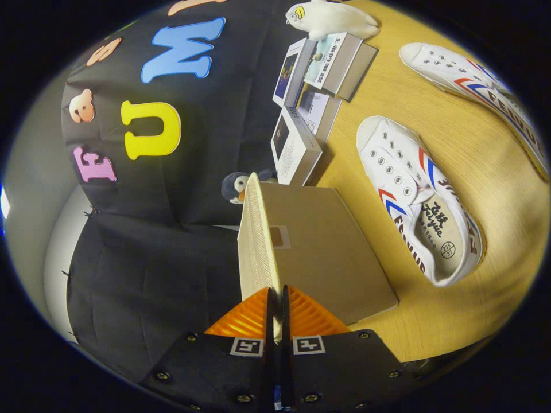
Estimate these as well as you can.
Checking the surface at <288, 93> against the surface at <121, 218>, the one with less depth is the surface at <288, 93>.
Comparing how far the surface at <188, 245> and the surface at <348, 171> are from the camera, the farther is the surface at <188, 245>.
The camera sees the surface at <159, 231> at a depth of 39 inches.
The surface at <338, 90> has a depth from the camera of 11 inches.
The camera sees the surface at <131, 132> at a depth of 25 inches.
